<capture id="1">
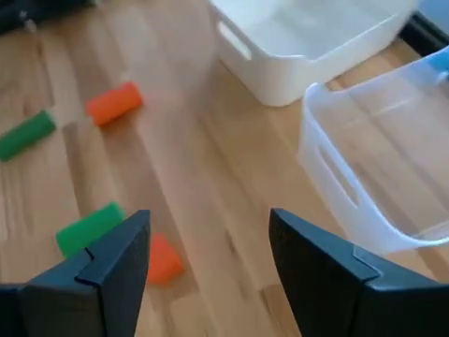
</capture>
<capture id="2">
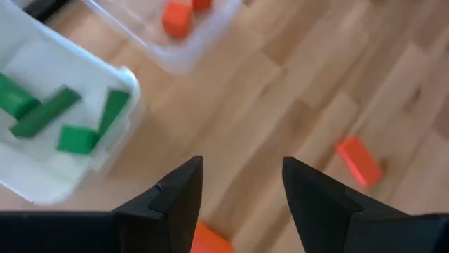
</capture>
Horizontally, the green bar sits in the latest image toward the left.
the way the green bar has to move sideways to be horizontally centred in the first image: right.
